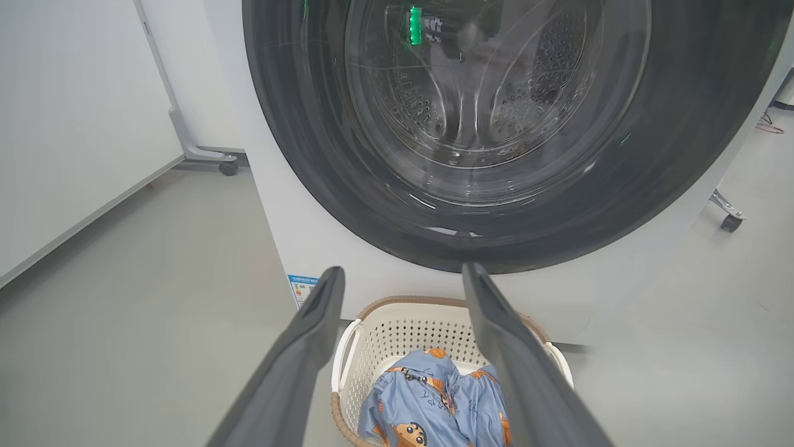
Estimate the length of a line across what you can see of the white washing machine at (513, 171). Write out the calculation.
Physical span ≈ 58.0 cm
Edges: (253, 171), (724, 171)
Span in the image = 724 - 253 = 471 px
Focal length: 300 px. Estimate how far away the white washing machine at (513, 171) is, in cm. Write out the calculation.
Distance = focal length · physical span / span in the image = 300 · 58.0 / 471 = 36.9 cm
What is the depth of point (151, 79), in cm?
84.5
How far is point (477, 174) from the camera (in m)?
0.415
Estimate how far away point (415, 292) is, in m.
0.518
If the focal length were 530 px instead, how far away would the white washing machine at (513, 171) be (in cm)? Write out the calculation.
Distance = focal length · physical span / span in the image = 530 · 58.0 / 471 = 65.3 cm
